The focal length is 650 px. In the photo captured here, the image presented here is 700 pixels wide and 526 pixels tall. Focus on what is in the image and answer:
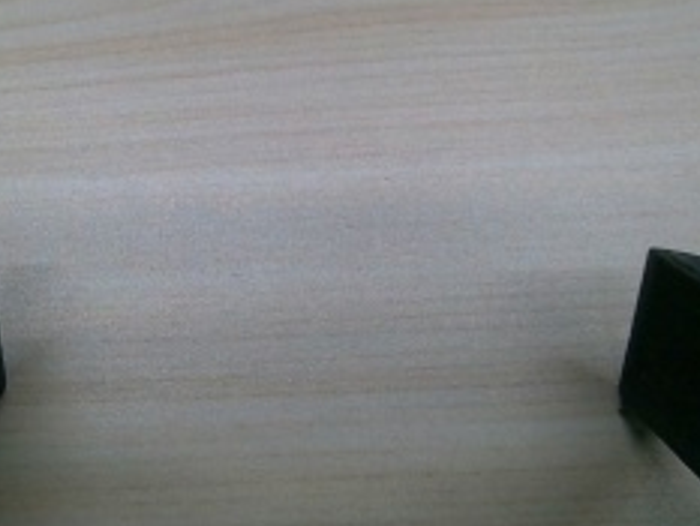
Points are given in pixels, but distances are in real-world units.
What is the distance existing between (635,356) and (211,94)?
81mm

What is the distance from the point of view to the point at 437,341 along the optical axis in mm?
105

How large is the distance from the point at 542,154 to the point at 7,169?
95 mm

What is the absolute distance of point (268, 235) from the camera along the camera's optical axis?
0.357ft

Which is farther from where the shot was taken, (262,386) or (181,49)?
(181,49)

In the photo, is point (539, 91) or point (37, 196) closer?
point (37, 196)

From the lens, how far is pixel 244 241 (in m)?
0.108

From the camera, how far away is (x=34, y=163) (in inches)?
4.27

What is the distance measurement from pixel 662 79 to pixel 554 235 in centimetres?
4.3

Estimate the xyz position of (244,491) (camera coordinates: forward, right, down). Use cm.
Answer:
(9.2, -1.5, 3.2)

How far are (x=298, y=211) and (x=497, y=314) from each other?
0.036 meters

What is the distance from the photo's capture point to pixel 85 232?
0.105 m

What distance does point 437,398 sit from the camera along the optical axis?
10.2 cm

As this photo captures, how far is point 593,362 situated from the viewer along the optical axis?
0.352 feet

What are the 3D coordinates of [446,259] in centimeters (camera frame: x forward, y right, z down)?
(11.1, 1.5, -0.1)

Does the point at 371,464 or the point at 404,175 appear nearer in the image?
the point at 371,464

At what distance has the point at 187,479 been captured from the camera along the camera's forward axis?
92mm

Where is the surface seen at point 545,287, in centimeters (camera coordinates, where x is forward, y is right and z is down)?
(11.1, 3.1, 0.4)

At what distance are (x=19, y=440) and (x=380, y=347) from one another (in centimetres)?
5.6

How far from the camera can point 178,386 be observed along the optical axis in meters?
0.097

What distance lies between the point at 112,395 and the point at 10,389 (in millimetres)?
16
